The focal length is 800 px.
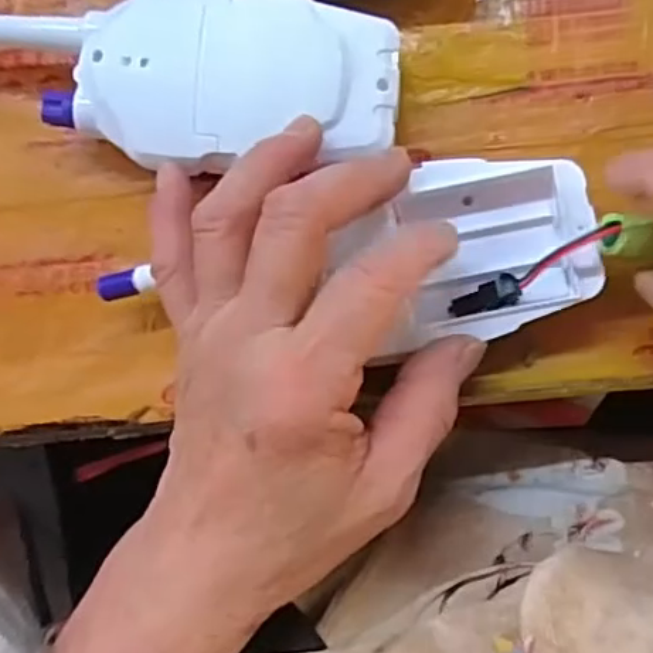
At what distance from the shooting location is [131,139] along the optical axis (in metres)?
0.28

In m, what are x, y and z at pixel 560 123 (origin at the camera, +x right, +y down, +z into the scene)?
(0.087, -0.075, 0.288)

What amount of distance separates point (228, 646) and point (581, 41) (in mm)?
240

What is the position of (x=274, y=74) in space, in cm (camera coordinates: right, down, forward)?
(-1.7, -8.5, 27.1)

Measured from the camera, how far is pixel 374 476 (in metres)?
0.24

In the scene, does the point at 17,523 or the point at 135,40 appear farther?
the point at 17,523

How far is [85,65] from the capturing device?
27.9 cm

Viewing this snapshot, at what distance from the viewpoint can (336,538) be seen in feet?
0.78

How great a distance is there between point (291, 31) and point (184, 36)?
0.04m

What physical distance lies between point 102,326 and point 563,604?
191 millimetres

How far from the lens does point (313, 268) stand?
0.24m

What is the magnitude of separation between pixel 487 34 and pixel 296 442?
170mm

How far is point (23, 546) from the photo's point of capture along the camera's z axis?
18.28 inches

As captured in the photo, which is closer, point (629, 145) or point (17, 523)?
point (629, 145)

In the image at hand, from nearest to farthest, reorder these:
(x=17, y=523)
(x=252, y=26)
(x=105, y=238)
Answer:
1. (x=252, y=26)
2. (x=105, y=238)
3. (x=17, y=523)

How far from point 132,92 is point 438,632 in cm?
20.3

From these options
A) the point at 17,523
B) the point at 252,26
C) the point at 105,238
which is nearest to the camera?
the point at 252,26

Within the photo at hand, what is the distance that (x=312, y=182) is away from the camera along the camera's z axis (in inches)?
9.37

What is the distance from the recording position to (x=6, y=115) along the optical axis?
31.9 cm

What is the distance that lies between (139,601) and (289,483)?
0.210 ft

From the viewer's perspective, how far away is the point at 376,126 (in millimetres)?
268

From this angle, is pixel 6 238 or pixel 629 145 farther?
pixel 6 238

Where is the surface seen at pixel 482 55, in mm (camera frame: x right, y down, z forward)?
(58, -100, 291)
